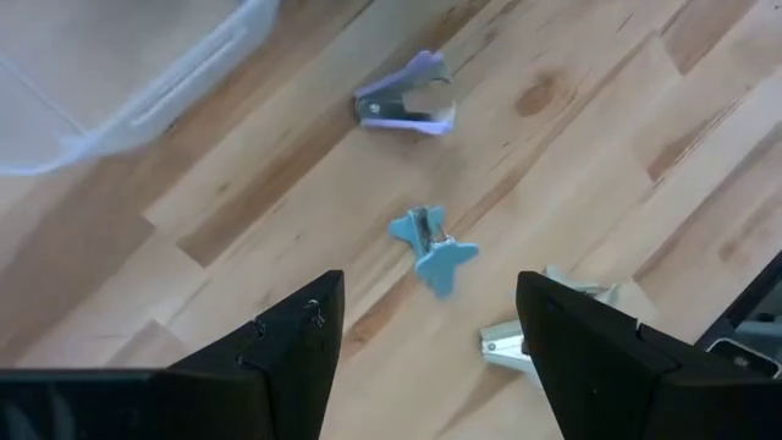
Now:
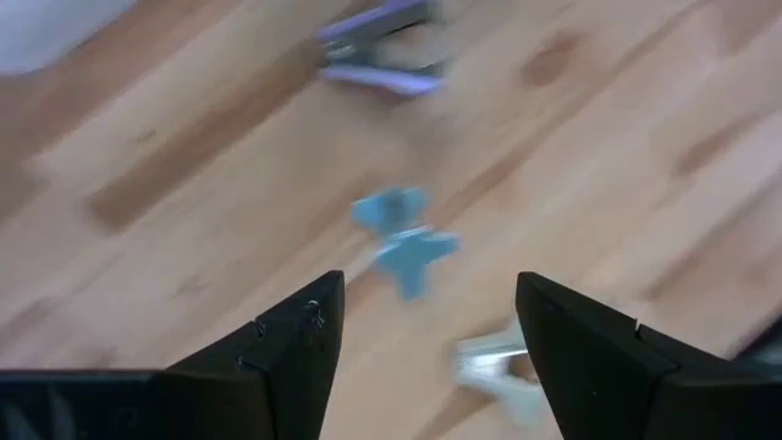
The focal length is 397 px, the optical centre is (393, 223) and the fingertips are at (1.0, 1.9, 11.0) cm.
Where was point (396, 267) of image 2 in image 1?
[432, 271]
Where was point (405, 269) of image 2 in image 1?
[440, 272]
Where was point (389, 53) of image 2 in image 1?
[408, 104]
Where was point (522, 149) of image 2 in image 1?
[521, 166]
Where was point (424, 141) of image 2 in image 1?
[442, 169]
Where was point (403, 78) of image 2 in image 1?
[421, 122]
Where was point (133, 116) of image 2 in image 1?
[213, 174]
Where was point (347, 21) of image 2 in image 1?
[376, 83]
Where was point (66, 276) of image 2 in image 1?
[170, 301]
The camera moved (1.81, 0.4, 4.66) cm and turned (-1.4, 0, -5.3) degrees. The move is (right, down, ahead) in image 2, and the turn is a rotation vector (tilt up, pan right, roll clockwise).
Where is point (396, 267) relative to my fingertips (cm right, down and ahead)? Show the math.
In image 1: (432, 271)
Lens distortion: small
Corrected for the turn = (432, 271) rotated by (1.4, 0, 5.3) degrees = (428, 265)
Disparity in x = 428 − 396 = 32 px
Pixels from centre = 428 − 393 = 35 px
Depth = (focal length × move right − pixels from centre × move ahead) ÷ disparity = (397 × 1.81 − 35 × 4.66) ÷ 32 = (718.57 − 163.1) ÷ 32 = 555.47 ÷ 32 = 17.4 cm
Right of the camera = (x − centre x) × depth ÷ focal length = (396 − 393) × 17.4 ÷ 397 = 0.1 cm
Down from the camera = (y − centre y) × depth ÷ focal length = (267 − 223) × 17.4 ÷ 397 = 1.9 cm
Offset = (right, down, depth) − fingertips = (0.1, 1.9, 17.4) − (1.0, 1.9, 11.0) = (-0.9, 0.0, 6.4) cm
If I closed now, would that point be between the fingertips? no
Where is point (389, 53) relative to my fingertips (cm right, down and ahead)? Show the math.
In image 1: (408, 104)
Lens distortion: small
Corrected for the turn = (408, 104) rotated by (1.4, 0, 5.3) degrees = (420, 95)
Disparity in y = 95 − 53 = 42 px
Pixels from centre = 95 − 223 = -128 px
Depth = (focal length × move down − pixels from centre × move ahead) ÷ disparity = (397 × 0.4 − (-128) × 4.66) ÷ 42 = (158.8 − (-596.48)) ÷ 42 = 755.28 ÷ 42 = 18.0 cm
Right of the camera = (x − centre x) × depth ÷ focal length = (389 − 393) × 18.0 ÷ 397 = -0.2 cm
Down from the camera = (y − centre y) × depth ÷ focal length = (53 − 223) × 18.0 ÷ 397 = -7.7 cm
Offset = (right, down, depth) − fingertips = (-0.2, -7.7, 18.0) − (1.0, 1.9, 11.0) = (-1.2, -9.6, 7.0) cm
If I closed now, would that point be between the fingertips? no
